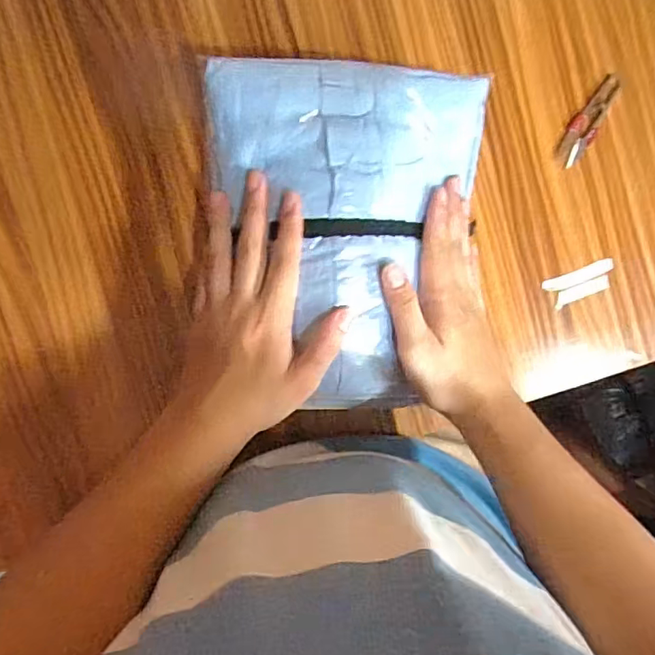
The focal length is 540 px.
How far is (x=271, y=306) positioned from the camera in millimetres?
389

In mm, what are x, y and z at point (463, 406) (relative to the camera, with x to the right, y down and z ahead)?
(97, 56, 382)

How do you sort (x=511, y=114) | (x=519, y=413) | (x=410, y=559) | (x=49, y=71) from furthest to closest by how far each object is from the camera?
(x=511, y=114)
(x=49, y=71)
(x=519, y=413)
(x=410, y=559)

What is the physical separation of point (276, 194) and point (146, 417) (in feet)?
0.733

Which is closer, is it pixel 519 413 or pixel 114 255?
pixel 519 413

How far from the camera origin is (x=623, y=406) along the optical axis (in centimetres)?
144.1

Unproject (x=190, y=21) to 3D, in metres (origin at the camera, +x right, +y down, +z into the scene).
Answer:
(-0.118, -0.264, 0.463)

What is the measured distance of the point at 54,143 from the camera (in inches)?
17.57

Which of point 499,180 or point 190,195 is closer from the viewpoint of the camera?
point 190,195

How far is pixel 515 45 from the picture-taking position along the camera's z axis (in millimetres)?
509

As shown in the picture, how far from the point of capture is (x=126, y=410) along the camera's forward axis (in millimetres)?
461

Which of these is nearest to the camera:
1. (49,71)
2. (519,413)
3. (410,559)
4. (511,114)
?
(410,559)

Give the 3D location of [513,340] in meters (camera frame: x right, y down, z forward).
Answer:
(0.181, 0.012, 0.523)

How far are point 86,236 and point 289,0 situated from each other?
10.76 inches

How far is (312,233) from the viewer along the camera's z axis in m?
0.401

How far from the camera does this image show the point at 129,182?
458 millimetres

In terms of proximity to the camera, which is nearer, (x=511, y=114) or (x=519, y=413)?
(x=519, y=413)

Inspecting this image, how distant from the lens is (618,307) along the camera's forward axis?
0.536m

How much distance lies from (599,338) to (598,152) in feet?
0.600

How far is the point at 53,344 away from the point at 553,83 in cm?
51.8

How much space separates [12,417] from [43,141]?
230 mm

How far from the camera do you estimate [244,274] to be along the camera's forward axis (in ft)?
1.299

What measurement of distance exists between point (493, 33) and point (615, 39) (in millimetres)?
131
